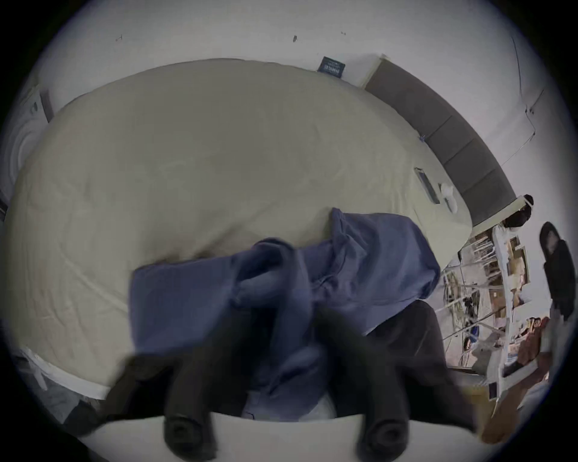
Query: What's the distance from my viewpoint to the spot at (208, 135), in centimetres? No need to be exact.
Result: About 24 cm from the camera.
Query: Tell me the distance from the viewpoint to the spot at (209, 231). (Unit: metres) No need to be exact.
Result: About 0.18 m from the camera.
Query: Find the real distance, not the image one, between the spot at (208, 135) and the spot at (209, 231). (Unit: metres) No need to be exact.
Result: The distance is about 0.18 m.
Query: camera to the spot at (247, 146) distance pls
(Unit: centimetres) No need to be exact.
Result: It's 25 cm away.
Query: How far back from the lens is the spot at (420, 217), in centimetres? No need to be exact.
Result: 35 cm from the camera.
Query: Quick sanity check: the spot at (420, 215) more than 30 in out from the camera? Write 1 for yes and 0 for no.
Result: 0
